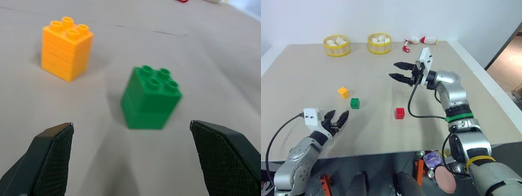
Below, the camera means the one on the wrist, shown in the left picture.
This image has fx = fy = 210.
**the yellow-orange cube at 66,49, width**
About 4.0 centimeters

**Measured side to side, is the green cube at 150,98 larger than 2 centimeters?**
Yes

**How far is the green cube at 150,98 away from the yellow-orange cube at 66,49?**
About 7.8 centimeters

**How far is the green cube at 150,98 from me, looking through this camera?**
About 14.4 centimeters

